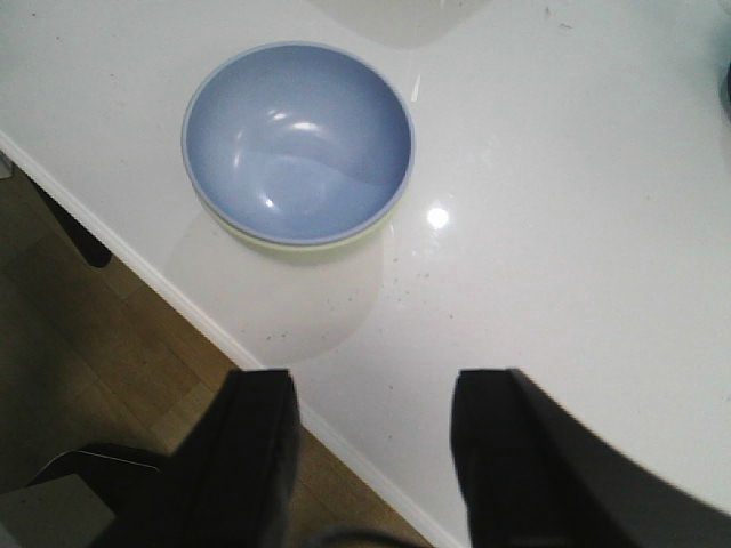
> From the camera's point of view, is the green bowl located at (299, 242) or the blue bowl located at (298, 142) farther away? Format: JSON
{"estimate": "blue bowl"}
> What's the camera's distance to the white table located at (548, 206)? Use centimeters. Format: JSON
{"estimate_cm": 40.0}
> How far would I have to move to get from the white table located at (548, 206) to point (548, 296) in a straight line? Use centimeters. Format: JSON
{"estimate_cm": 7.1}
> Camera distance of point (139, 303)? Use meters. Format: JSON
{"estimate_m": 1.251}
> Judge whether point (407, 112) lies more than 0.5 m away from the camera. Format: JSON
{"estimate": false}
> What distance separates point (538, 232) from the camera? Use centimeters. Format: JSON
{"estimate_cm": 39.0}
